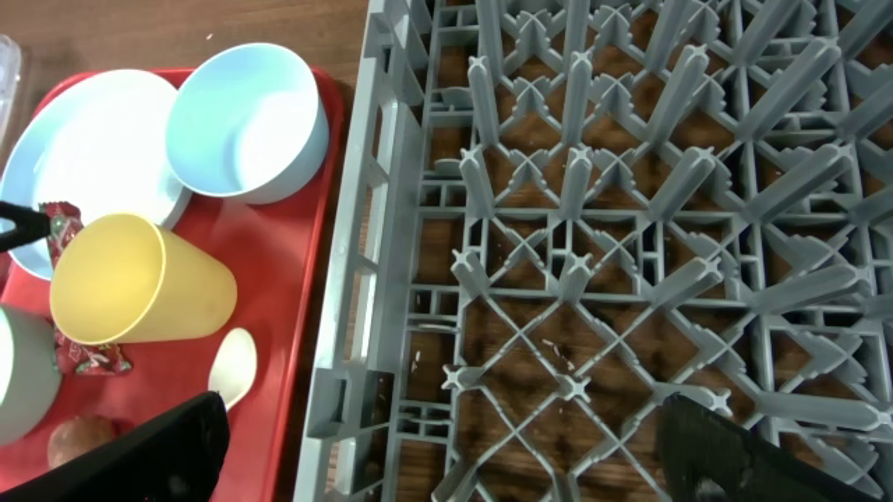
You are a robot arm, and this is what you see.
How far must I translate sideways so my jaws align with the red wrapper seen at <85, 360> (inches)? 9.9 inches left
Fingertips to the spoon seen at <233, 368>, what's the distance (inches)? 10.5 inches
What forward advance puts the fingertips level with the grey rack seen at <783, 43> (inches)? 9.5 inches
Along the gripper's forward direction, how far do the fingertips have left to the red wrapper seen at <85, 360> (inches)? 7.1 inches
If the gripper were to line up with the grey rack seen at <783, 43>, would it shift left or right? right
how about the grey rack seen at <783, 43>, up or down from the gripper axis in the gripper cam? up
